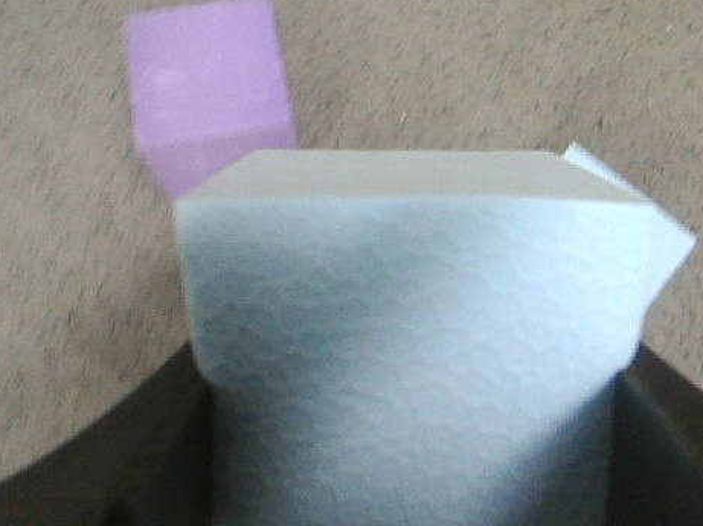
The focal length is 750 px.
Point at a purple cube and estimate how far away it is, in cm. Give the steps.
Position in the image: (211, 96)
Edges: (133, 108), (285, 83)
Size in pixels = sqrt((285 - 133)**2 + (108 - 83)**2) = 154 px
Actual size ~ 5.9 cm
Distance = focal length * actual size / size in pixels = 750 * 5.9 / 154 = 28.7 cm
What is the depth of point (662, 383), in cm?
9.4
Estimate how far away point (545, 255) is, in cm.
9.1
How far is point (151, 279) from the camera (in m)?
0.328
